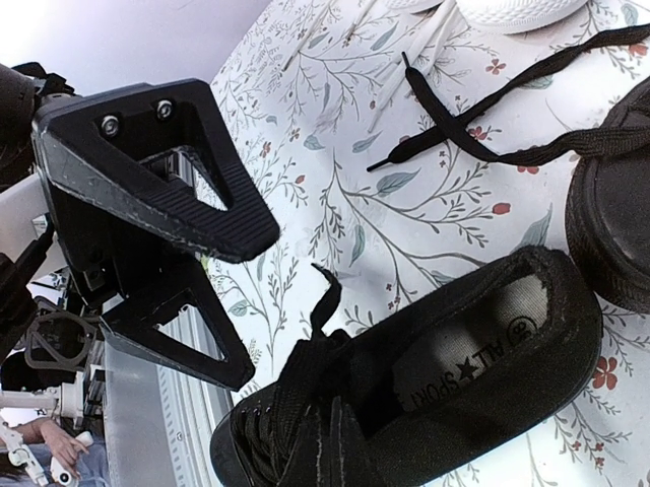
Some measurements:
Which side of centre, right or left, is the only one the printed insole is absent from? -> left
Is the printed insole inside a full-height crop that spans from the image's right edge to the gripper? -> yes
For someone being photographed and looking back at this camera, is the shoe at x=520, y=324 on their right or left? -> left
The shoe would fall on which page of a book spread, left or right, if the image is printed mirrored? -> left
